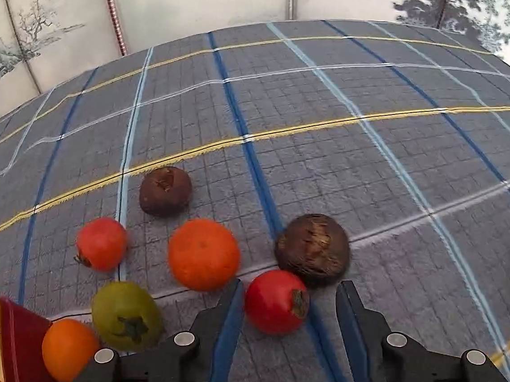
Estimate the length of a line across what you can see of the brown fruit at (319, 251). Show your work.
True span ≈ 3.9 cm
Edges: (285, 228), (347, 270)
Span in pixels = √((347 − 285)² + (270 − 228)²) = 75 px
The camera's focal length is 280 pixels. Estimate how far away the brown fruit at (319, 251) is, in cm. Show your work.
Distance = focal length × true span / span in pixels = 280 × 3.9 / 75 = 14.6 cm
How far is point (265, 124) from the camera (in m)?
0.224
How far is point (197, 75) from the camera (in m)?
0.281
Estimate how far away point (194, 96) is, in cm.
25.3
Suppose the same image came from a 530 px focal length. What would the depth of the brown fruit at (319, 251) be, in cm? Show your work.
Distance = focal length × true span / span in pixels = 530 × 3.9 / 75 = 27.6 cm
